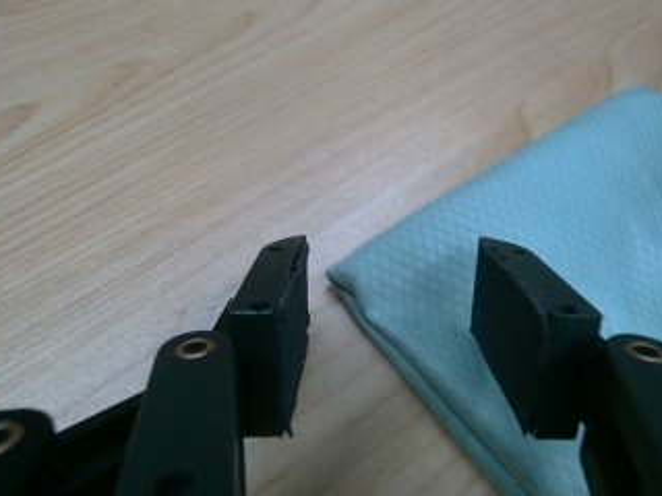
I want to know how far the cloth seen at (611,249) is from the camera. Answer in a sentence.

The distance between the lens and the cloth seen at (611,249) is 4.9 inches.

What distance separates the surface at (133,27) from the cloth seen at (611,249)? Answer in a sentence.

The estimated distance from the cloth seen at (611,249) to the surface at (133,27) is 7.1 inches.

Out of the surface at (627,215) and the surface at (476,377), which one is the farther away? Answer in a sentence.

Depth comparison of the surface at (627,215) and the surface at (476,377): the farther is the surface at (627,215).

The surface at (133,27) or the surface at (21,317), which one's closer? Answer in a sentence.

The nearer to the camera, of the surface at (21,317) and the surface at (133,27), is the surface at (21,317).

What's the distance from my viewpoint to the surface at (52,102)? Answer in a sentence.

Seen from the camera, the surface at (52,102) lies at a depth of 5.9 inches.

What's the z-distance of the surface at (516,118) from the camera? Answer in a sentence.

Seen from the camera, the surface at (516,118) lies at a depth of 6.1 inches.

